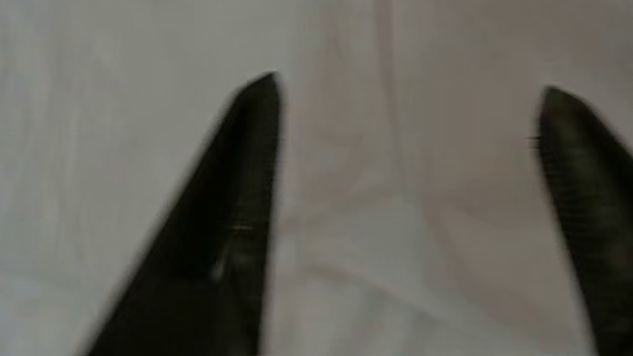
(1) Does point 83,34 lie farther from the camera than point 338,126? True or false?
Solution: true
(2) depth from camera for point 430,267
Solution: 8.6 inches
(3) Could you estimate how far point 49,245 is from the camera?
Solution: 11.8 inches
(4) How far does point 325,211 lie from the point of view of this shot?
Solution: 9.2 inches
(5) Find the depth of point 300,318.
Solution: 9.6 inches
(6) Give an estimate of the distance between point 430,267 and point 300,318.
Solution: 2.3 inches
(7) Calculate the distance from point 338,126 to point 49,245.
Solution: 6.3 inches
